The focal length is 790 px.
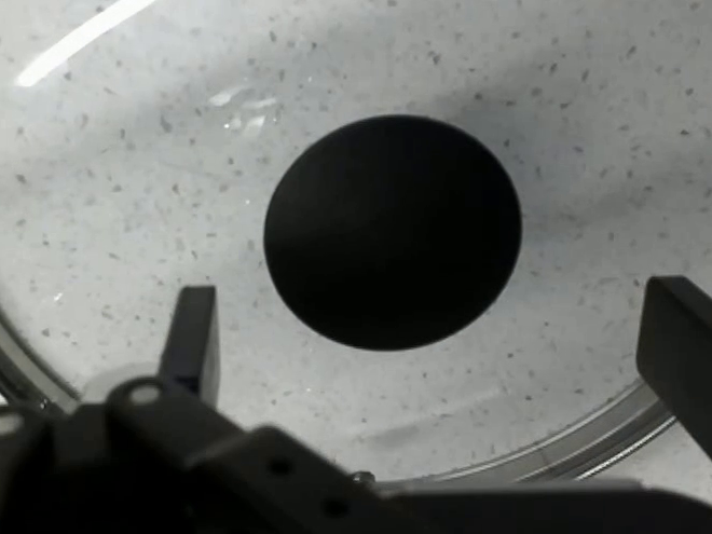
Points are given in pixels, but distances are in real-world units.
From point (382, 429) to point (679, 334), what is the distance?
15.0cm

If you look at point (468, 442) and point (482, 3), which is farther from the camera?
point (468, 442)

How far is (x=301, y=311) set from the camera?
0.18m

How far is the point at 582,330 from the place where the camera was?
27.4cm

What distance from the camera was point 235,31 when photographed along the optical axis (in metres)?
0.22

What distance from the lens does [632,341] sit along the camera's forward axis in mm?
279

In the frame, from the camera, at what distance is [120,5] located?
21.1 centimetres

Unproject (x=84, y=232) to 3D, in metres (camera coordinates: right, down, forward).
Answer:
(-0.086, -0.011, 0.241)

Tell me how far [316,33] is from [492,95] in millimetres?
55

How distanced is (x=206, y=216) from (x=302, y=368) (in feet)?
0.21

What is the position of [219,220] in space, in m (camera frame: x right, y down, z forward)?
(-0.043, -0.015, 0.243)

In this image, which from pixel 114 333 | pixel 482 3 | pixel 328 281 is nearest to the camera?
pixel 328 281

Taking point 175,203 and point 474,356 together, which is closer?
point 175,203

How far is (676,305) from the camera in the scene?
0.15 m

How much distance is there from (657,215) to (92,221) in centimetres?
17.8

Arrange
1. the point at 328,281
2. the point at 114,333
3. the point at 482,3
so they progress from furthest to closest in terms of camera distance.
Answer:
1. the point at 114,333
2. the point at 482,3
3. the point at 328,281

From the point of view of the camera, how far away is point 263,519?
87 mm

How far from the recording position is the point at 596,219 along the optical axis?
25.6 centimetres

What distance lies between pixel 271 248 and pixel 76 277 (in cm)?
10.1

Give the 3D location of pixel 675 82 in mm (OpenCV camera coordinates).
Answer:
(93, -54, 238)

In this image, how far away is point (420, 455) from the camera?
293mm

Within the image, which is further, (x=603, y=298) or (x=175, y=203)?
(x=603, y=298)

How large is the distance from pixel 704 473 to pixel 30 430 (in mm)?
273
